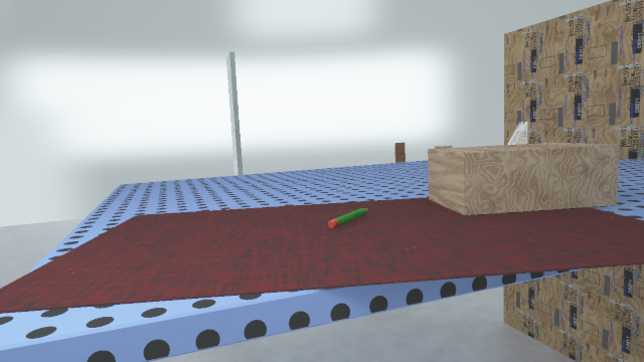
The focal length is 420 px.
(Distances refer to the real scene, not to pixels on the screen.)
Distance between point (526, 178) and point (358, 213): 21.4 centimetres
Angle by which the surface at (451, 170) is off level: 90 deg
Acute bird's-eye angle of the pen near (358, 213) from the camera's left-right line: 59 deg
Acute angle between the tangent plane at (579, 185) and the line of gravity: 0 deg
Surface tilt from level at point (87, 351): 90 deg
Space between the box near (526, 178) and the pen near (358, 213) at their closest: 10.7 centimetres
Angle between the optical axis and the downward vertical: 83 deg
